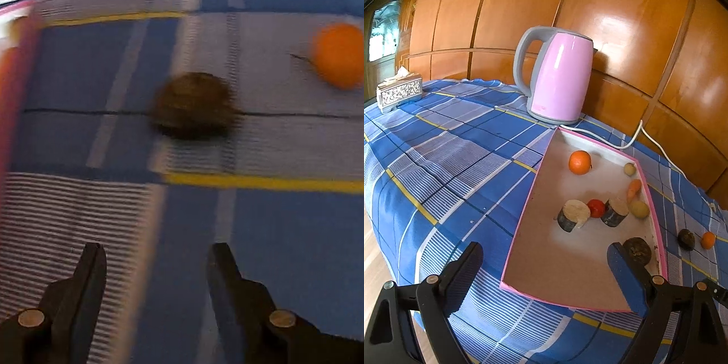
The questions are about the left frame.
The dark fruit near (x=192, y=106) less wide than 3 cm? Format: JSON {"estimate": false}
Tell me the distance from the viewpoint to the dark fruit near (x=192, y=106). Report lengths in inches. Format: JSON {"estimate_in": 7.2}
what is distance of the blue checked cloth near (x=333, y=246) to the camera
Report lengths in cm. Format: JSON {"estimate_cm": 14.4}
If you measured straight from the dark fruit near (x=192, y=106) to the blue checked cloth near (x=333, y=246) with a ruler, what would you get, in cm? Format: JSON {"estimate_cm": 10.1}
